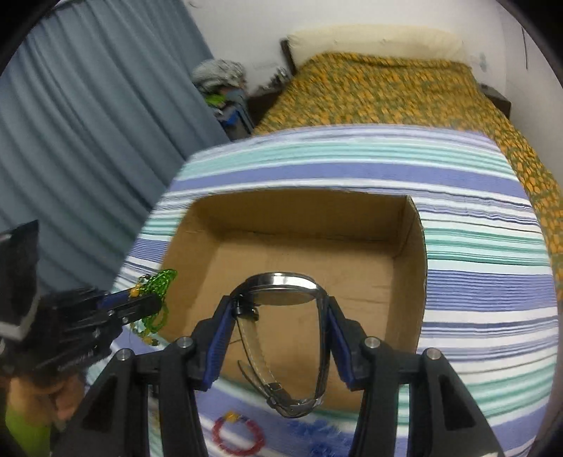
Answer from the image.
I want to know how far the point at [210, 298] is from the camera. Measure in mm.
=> Its depth is about 300 mm.
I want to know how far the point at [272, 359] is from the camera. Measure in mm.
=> Its depth is about 223 mm.
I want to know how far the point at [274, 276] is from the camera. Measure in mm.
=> Its depth is about 101 mm.
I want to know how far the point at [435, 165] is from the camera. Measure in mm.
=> Its depth is about 287 mm.
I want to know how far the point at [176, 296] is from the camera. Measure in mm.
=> Its depth is about 286 mm.
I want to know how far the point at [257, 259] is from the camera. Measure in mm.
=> Its depth is about 307 mm.
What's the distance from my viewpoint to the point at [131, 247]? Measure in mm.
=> I'd say 1215 mm.
